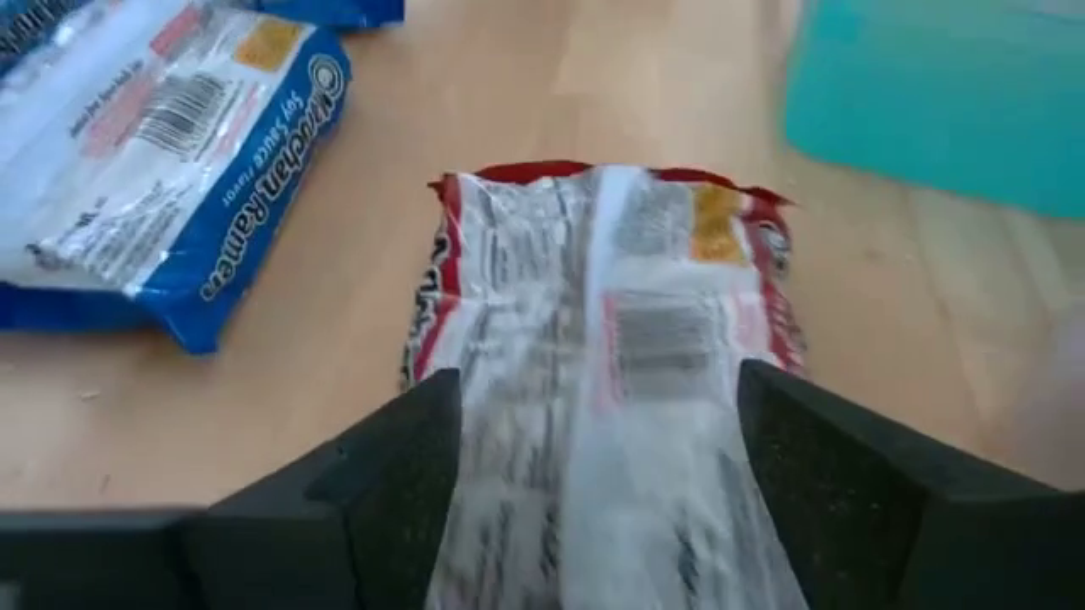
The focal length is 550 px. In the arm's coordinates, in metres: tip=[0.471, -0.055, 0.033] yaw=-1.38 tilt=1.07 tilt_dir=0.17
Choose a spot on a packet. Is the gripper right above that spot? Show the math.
Packet: at (602, 373)
Spot straight below the gripper: (587, 440)
Offset right in the picture ≈ 0.004 m
Offset up in the picture ≈ 0.016 m
Picture right, in the arm's axes = (cos(yaw), sin(yaw)) = (cos(-1.38), sin(-1.38)) = (0.190, -0.982)
Picture up, in the arm's axes = (-sin(yaw), cos(yaw)) = (0.982, 0.190)
Move = offset right · picture right + offset up · picture up = 0.004 · (0.190, -0.982) + 0.016 · (0.982, 0.190) = (0.016, -0.001) m
Goal = tip + move = (0.471, -0.055) + (0.016, -0.001) = (0.487, -0.056) m
Distance to move = √(0.016² + (-0.001)²) = 0.016 m
Lined up (within 0.02 m)? 0.016 < 0.02, so yes
